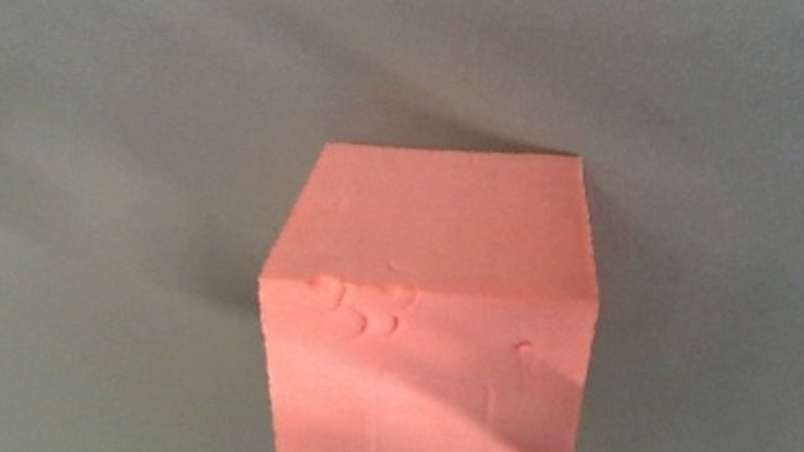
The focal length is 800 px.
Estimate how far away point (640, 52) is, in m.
0.180
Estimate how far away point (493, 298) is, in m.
0.145
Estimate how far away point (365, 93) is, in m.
0.191
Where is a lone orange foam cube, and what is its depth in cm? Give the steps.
Location: (436, 325)
Edges: (262, 324), (592, 341)
Size in pixels = √((592 − 262)² + (341 − 324)²) = 330 px
Actual size ≈ 6.2 cm
Depth = focal length × actual size ÷ size in pixels = 800 × 6.2 ÷ 330 = 15.0 cm
